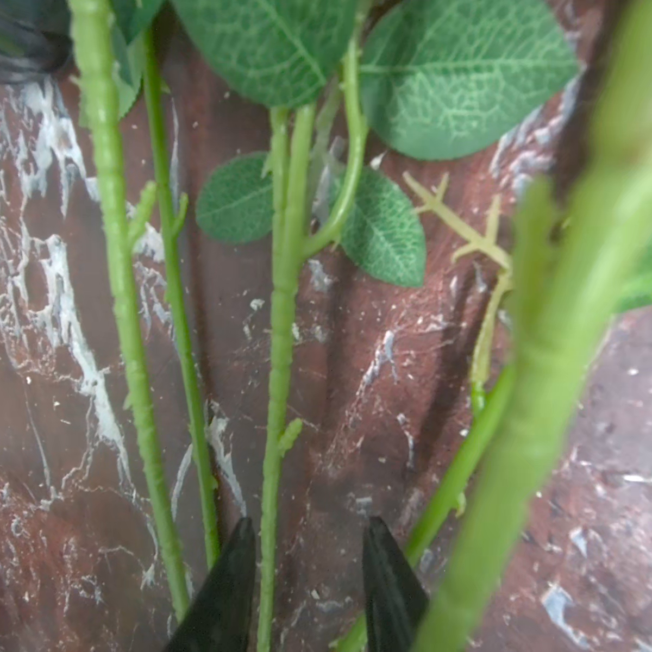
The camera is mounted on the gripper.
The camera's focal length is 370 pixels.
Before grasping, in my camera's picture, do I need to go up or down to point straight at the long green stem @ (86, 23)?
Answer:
up
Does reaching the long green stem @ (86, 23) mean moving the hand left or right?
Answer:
left
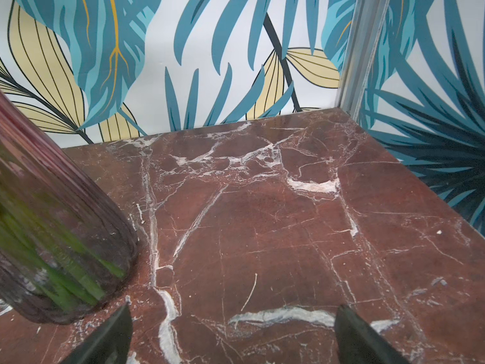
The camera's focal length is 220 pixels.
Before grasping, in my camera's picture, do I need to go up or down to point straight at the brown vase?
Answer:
up
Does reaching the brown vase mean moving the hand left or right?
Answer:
left
